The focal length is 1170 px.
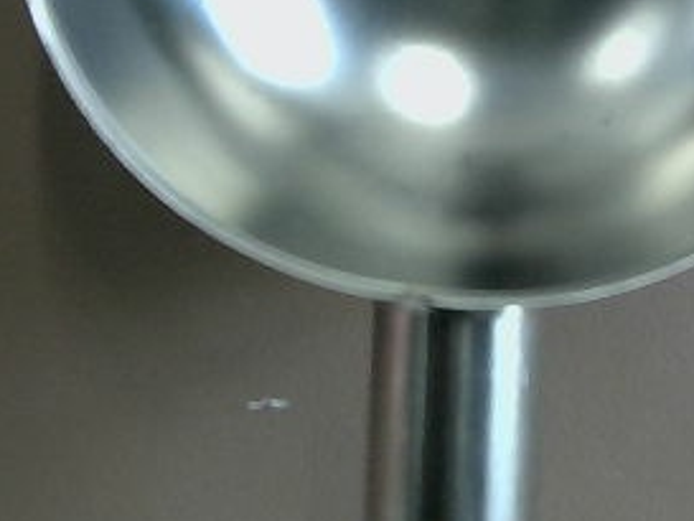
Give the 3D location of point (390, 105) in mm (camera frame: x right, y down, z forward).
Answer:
(5, -19, 141)

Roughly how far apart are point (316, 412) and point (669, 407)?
52 mm

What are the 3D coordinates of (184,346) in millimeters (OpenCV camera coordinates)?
(-23, 12, 174)

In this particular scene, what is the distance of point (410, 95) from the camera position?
14.2cm

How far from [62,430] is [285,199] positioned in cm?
6.7

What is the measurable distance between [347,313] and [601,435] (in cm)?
4.2

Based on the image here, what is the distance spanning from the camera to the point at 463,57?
0.14 m

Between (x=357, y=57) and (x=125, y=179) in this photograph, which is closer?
(x=357, y=57)

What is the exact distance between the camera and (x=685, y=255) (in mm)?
130

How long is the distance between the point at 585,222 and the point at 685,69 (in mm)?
24

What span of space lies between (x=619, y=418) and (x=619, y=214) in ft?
0.16

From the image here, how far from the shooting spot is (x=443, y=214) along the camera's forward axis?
134 mm

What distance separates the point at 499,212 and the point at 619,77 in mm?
24

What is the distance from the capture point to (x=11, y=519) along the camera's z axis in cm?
18.0

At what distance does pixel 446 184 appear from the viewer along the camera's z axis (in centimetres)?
13.7

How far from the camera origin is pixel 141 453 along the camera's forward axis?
0.18 metres

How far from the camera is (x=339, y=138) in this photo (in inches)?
5.39

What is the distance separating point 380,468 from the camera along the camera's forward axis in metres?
0.15

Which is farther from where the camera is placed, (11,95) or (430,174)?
(11,95)

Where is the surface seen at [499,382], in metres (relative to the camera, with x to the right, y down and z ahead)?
(0.018, 0.014, 0.139)

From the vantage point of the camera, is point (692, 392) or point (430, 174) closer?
point (430, 174)
